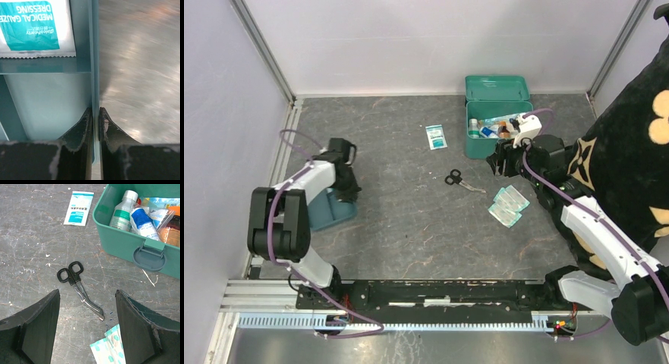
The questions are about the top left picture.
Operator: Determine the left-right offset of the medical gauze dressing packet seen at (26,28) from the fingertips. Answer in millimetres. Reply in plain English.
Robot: Something like 48 millimetres left.
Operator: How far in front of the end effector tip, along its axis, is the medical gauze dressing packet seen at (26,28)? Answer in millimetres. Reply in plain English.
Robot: 26 millimetres along the approach axis.
